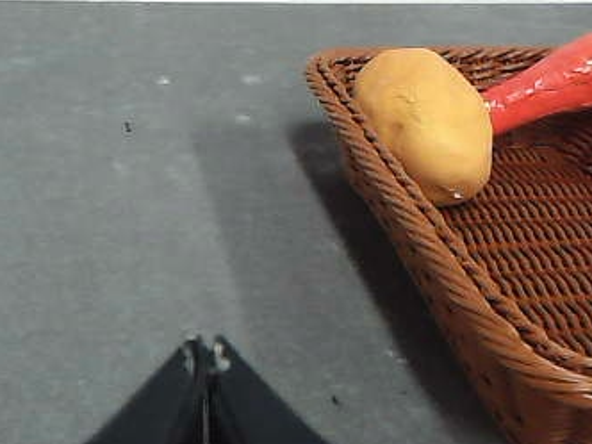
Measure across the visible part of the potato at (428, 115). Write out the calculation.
Physical size ≈ 8.7 cm
Opposite edges: (378, 53), (484, 183)
Size in pixels = √((484 - 378)² + (183 - 53)²) = 168 px
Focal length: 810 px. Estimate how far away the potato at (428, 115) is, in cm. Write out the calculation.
Depth = focal length · physical size / size in pixels = 810 · 8.7 / 168 = 41.9 cm
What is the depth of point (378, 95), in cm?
40.2
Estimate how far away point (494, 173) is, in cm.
45.1
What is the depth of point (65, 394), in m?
0.302
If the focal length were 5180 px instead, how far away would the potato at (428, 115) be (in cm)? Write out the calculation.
Depth = focal length · physical size / size in pixels = 5180 · 8.7 / 168 = 268.2 cm
